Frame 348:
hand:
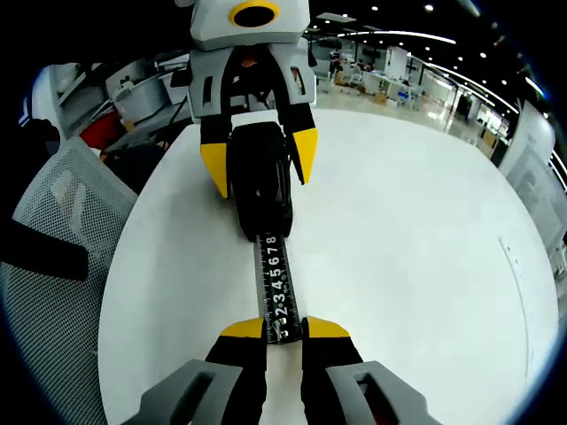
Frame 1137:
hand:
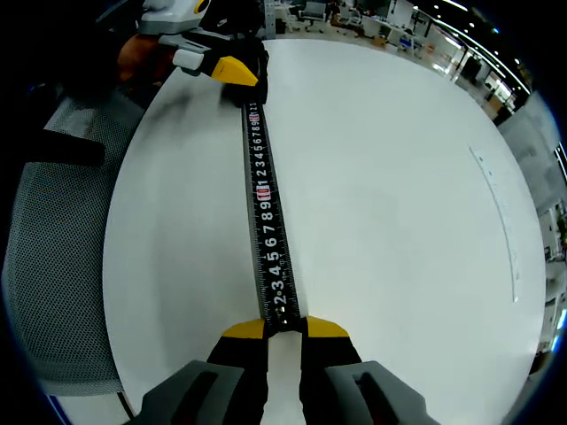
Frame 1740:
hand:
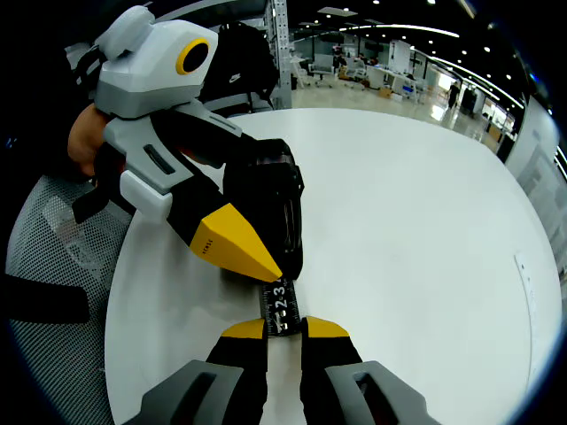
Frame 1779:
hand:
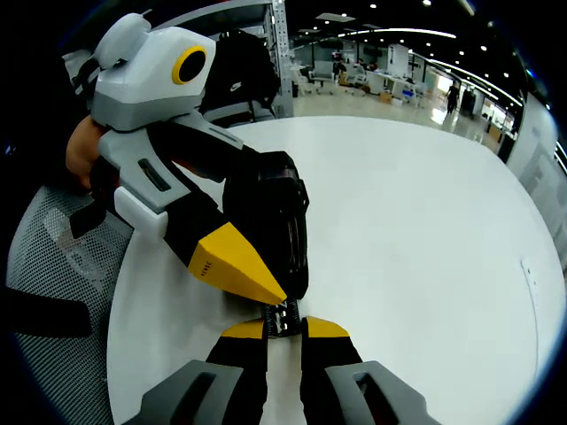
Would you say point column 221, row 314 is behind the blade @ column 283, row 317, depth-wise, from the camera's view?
yes

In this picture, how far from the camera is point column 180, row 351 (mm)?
110 mm

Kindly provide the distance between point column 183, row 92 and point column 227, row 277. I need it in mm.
112 mm

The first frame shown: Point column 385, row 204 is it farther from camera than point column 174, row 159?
no

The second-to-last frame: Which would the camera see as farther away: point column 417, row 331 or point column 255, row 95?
point column 255, row 95

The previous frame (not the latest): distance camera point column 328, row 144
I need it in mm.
260 mm

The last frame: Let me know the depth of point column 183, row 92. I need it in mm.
81 mm

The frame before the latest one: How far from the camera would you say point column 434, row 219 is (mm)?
173 mm

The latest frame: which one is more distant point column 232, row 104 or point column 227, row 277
point column 232, row 104

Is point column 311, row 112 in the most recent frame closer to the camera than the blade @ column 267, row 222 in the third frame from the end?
no

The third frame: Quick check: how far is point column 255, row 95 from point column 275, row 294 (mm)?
1030 mm

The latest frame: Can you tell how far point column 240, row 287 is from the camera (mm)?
83 mm

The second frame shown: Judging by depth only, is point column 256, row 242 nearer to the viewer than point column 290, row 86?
yes

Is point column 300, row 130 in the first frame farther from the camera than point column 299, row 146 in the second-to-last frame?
no

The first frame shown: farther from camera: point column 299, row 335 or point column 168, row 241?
point column 168, row 241

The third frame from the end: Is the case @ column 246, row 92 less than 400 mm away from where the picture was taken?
yes

